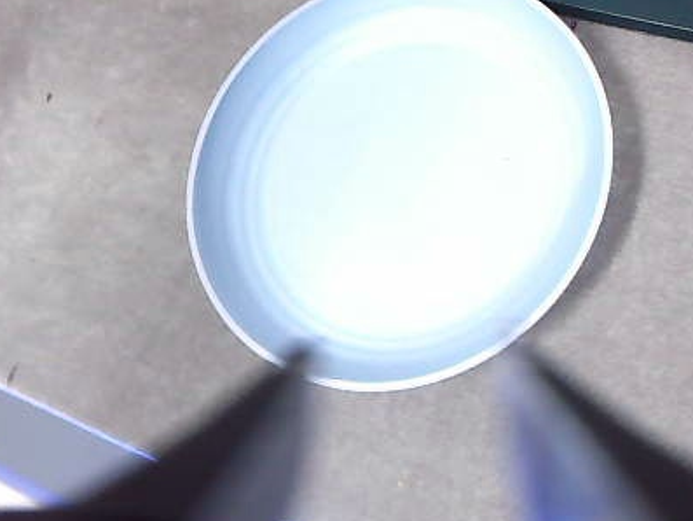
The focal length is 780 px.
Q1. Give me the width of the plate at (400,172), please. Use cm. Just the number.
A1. 19.8

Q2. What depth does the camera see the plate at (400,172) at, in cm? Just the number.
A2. 37.2

